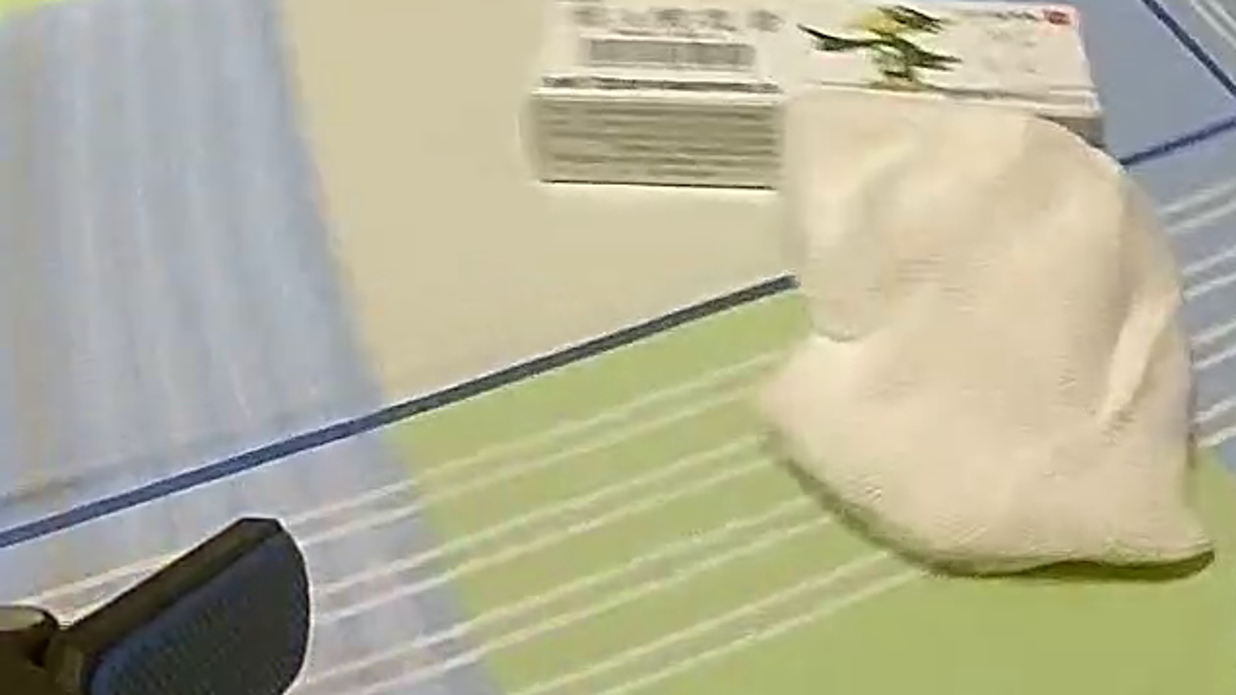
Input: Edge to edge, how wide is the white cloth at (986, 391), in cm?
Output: Approx. 7.1cm
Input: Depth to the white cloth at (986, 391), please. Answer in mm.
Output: Approx. 257mm
